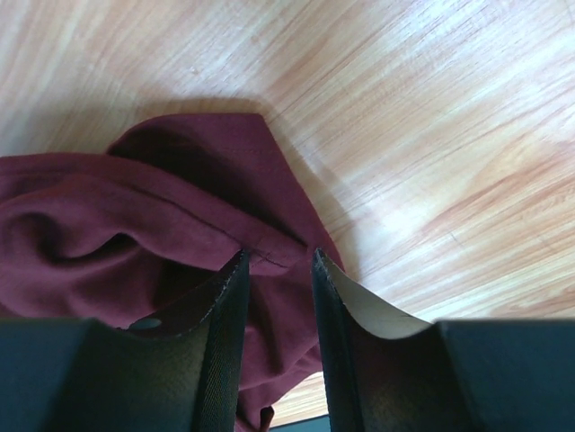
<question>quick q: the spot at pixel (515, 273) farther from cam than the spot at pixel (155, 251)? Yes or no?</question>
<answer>yes</answer>
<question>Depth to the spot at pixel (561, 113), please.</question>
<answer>Around 12.2 cm.</answer>
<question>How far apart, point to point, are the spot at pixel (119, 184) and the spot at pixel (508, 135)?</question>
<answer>14.5 cm or so.</answer>
